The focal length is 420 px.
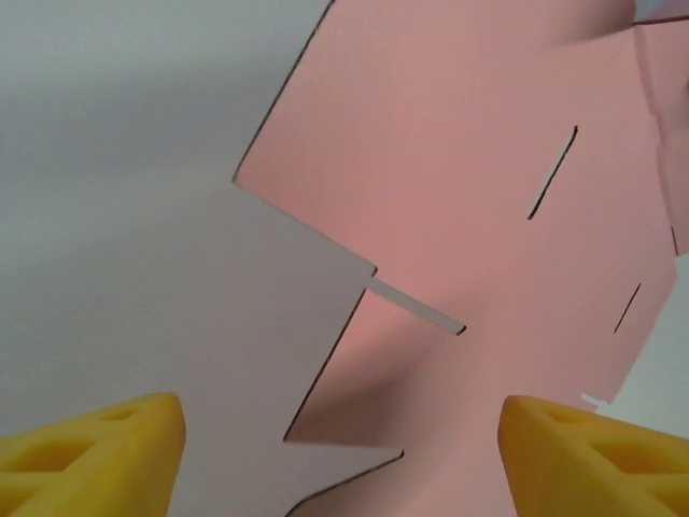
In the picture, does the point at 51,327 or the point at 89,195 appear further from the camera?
the point at 89,195

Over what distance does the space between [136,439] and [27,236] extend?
24.0cm

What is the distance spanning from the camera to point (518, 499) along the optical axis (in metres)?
0.085

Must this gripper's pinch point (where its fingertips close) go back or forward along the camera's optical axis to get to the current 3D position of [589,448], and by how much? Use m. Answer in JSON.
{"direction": "back", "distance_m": 0.025}

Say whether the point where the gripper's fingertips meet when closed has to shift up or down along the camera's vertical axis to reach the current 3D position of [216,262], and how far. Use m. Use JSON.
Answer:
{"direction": "up", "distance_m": 0.032}

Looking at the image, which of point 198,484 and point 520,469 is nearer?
point 520,469

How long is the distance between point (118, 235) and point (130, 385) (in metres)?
0.097

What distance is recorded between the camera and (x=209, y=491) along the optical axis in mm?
227

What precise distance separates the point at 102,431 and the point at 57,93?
317 mm

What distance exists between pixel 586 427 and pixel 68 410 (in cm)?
24.5

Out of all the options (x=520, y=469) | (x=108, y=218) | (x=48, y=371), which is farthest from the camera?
(x=108, y=218)

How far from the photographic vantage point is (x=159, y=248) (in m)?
0.278

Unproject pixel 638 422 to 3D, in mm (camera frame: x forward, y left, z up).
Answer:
(343, -245, -135)

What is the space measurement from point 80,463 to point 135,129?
0.982 ft

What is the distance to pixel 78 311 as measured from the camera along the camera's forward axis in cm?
24.5

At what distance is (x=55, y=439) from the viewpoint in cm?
7.1

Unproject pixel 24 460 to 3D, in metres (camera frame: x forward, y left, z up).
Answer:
(0.067, 0.051, -0.033)

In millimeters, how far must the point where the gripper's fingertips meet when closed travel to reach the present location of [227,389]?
182

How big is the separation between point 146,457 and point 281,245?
0.238 metres

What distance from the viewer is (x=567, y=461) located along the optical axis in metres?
0.068

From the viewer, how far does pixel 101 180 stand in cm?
28.4

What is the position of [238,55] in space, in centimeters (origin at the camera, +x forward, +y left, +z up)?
(37.9, 9.2, 18.3)

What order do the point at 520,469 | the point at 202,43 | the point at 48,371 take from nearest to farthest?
the point at 520,469, the point at 48,371, the point at 202,43

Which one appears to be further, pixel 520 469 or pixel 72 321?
pixel 72 321

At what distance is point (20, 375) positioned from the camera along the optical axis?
0.729 feet

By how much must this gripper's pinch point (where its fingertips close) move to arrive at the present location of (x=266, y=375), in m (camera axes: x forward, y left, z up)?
(0.174, 0.049, -0.039)

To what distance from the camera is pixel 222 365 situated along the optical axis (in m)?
0.260
